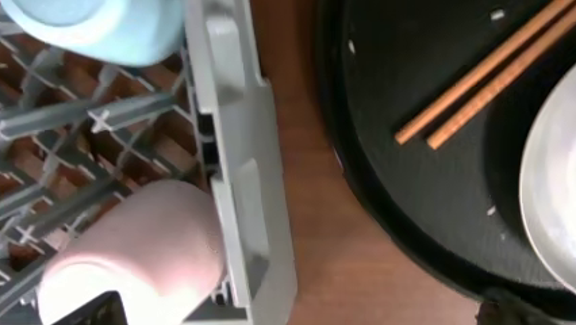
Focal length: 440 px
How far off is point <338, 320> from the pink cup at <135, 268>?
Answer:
18.5cm
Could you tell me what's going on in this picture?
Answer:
A close view from above shows a grey rack with a pink cup and a light blue item on the left, and a black tray with two brown sticks and a white dish on the right.
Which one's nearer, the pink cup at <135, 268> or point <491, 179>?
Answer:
the pink cup at <135, 268>
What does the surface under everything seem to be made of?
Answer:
It looks like reddish-brown wood.
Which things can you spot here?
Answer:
I can spot a grey rack, a pink cup, a light blue cup or bowl, a round black tray, two brown sticks like chopsticks, and part of a white dish.
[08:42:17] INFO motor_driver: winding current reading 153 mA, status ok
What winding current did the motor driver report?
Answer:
153 mA
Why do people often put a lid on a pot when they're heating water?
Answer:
A lid traps heat and steam, so the water boils sooner.
